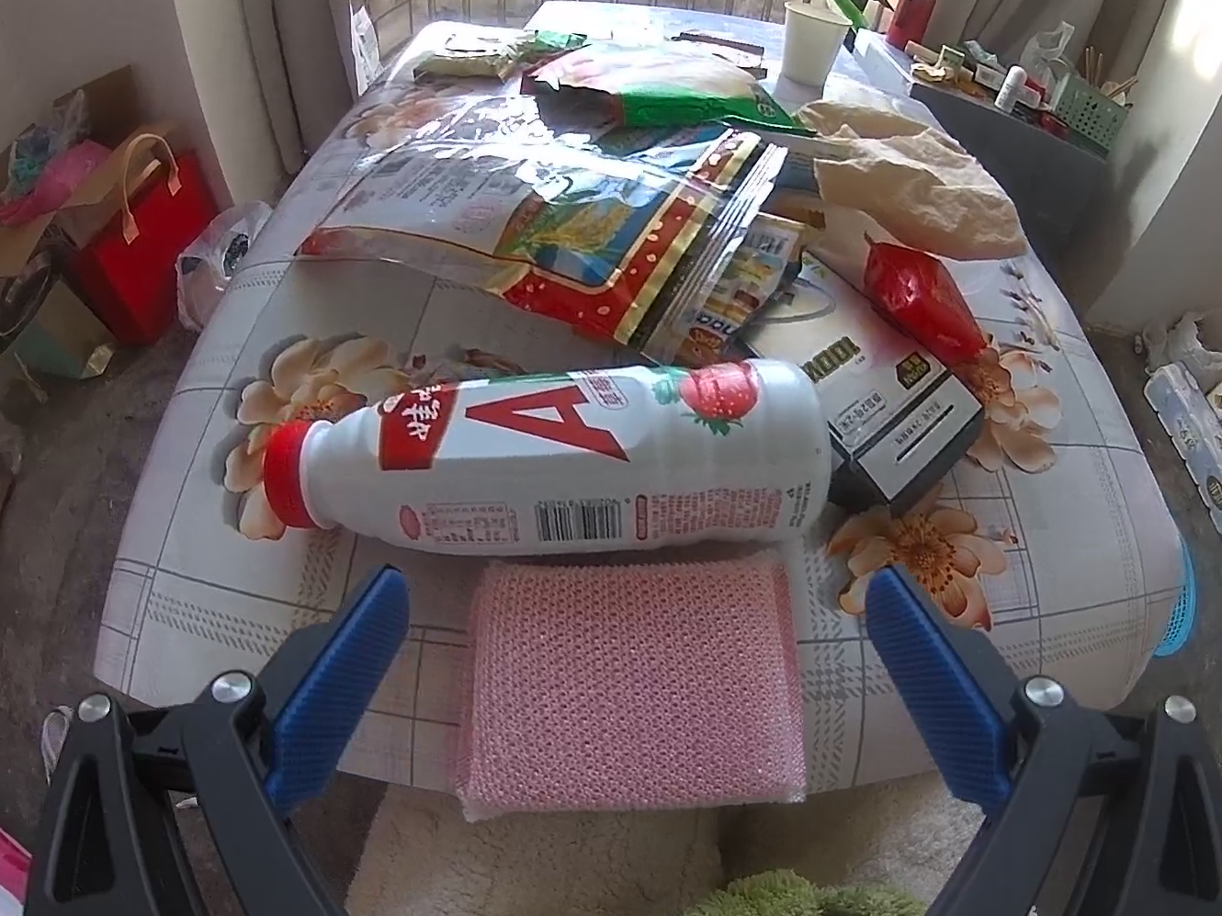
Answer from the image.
From this photo, how wide is the bottle at (632, 456), in millimetres? Tell me briefly. Answer: Close to 57 mm.
Estimate how far from the lens the bottle at (632, 456) is. Measure in millimetres. Tell me briefly. Answer: Its depth is about 167 mm.
Depth reading at the pink sponge at (622, 688), in millimetres? Tell me briefly. Answer: That's 155 mm.
